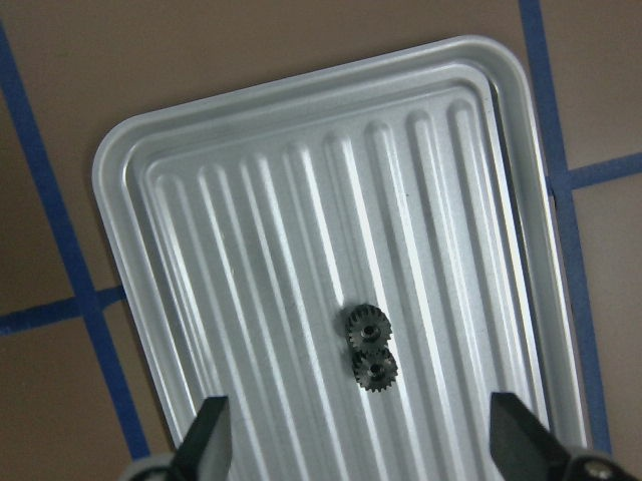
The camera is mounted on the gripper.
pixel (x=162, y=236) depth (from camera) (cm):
22.2
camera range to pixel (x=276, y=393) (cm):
23.7
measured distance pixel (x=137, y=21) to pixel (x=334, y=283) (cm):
15.0
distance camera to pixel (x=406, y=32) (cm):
21.6
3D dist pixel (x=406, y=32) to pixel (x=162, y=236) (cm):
14.9
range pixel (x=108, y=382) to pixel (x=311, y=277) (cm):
11.4
